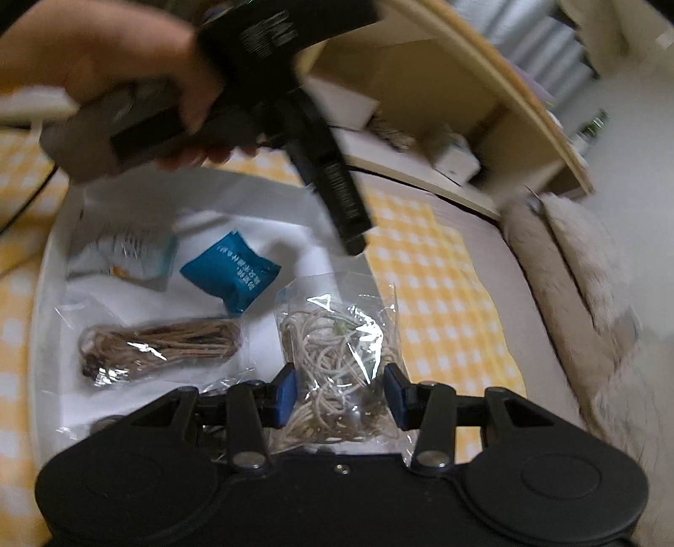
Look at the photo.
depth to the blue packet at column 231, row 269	10 inches
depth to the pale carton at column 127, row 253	7 inches
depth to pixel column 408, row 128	28 inches
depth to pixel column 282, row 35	4 inches
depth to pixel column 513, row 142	29 inches
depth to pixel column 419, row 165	24 inches
